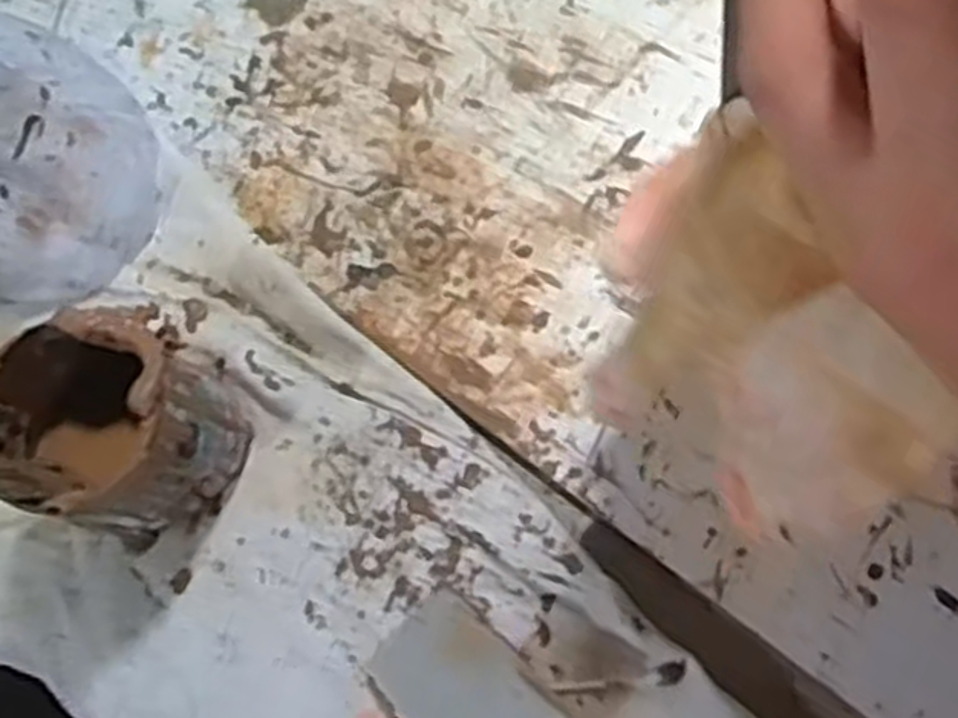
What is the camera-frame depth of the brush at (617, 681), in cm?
35.5
